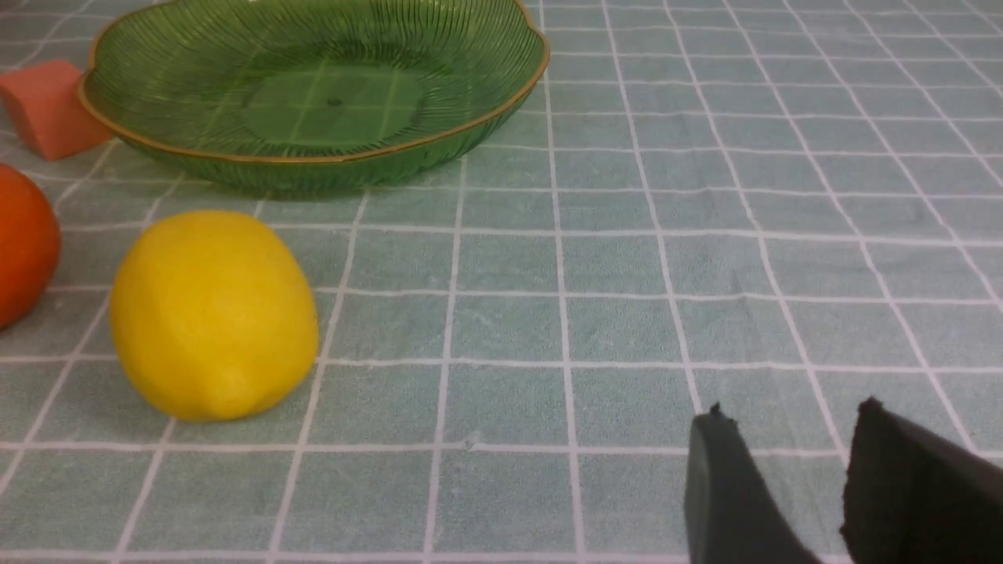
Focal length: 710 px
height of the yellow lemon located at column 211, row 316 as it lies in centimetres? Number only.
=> 5.9
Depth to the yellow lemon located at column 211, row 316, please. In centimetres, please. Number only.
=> 23.1
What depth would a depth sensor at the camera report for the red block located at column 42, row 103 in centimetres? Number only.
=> 36.2
